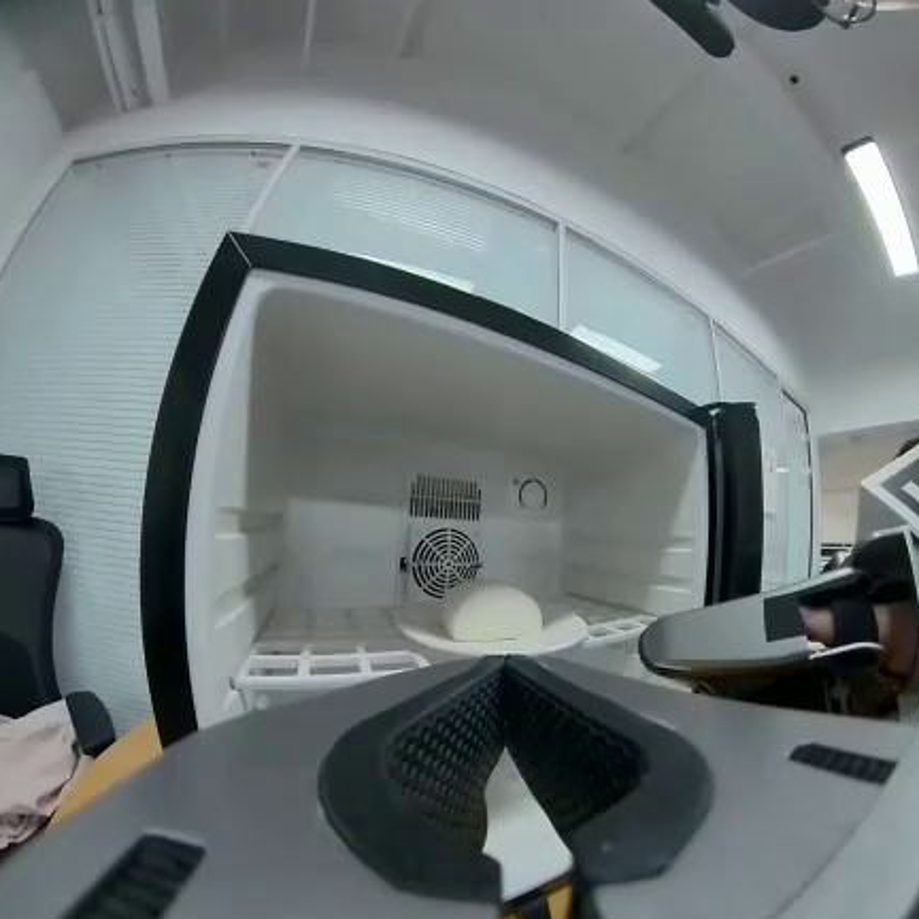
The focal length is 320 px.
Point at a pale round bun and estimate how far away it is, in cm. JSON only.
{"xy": [477, 609], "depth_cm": 21.9}
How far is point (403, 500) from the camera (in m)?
0.34
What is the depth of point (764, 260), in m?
1.80
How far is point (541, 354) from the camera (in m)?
0.18
